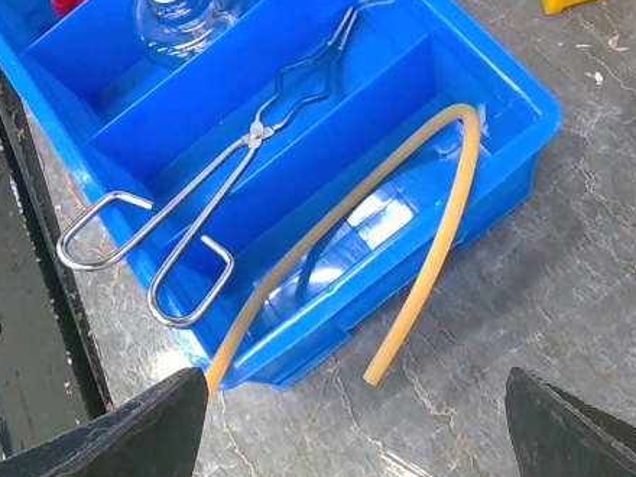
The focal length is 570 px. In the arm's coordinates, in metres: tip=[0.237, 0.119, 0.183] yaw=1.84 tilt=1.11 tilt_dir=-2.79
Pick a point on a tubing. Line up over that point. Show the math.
Tubing: at (350, 201)
Where the gripper would land: (409, 419)
Error right in the image: about -0.030 m
Error up in the image: about 0.125 m
Image right, in the arm's axes = (cos(yaw), sin(yaw)) = (cos(1.84), sin(1.84)) = (-0.266, 0.964)
Image up, in the arm's axes = (-sin(yaw), cos(yaw)) = (-0.964, -0.266)
Move = error right * image right + error up * image up = -0.030 * (-0.266, 0.964) + 0.125 * (-0.964, -0.266) = (-0.113, -0.062) m
New position = tip + move = (0.237, 0.119) + (-0.113, -0.062) = (0.124, 0.057) m
Distance to move = sqrt((-0.113)^2 + (-0.062)^2) = 0.129 m
Lined up before moving (within 0.02 m)? 0.129 >= 0.02, so no
